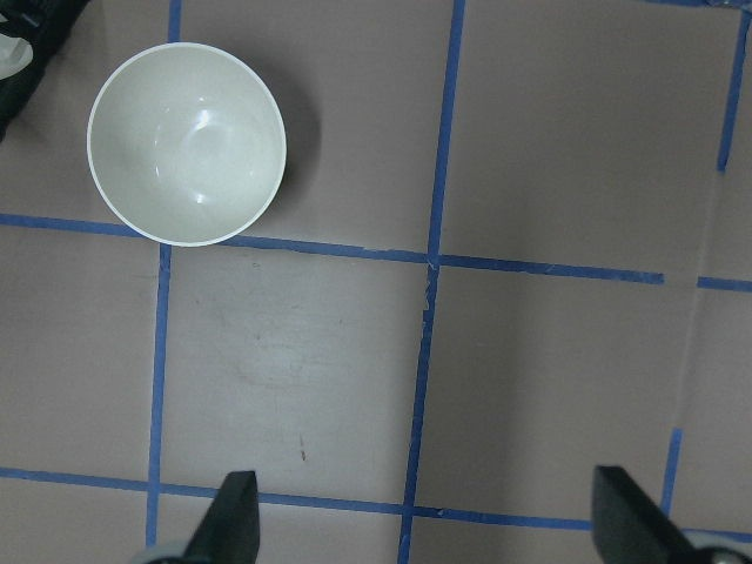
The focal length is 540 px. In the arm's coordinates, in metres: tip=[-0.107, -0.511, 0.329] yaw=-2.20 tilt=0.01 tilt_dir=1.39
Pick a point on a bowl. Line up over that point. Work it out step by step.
Bowl: at (186, 147)
Where the gripper would land: (397, 305)
Offset right in the image ≈ -0.187 m
Offset up in the image ≈ 0.143 m
Image right, in the arm's axes = (cos(yaw), sin(yaw)) = (cos(-2.20), sin(-2.20)) = (-0.589, -0.808)
Image up, in the arm's axes = (-sin(yaw), cos(yaw)) = (0.808, -0.589)
Move = offset right · image right + offset up · image up = -0.187 · (-0.589, -0.808) + 0.143 · (0.808, -0.589) = (0.226, 0.067) m
Target = tip + move = (-0.107, -0.511) + (0.226, 0.067) = (0.119, -0.444) m
Length of the move = √(0.226² + 0.067²) = 0.236 m
Lined up before moving (within 0.02 m)? 0.236 ≥ 0.02, so no
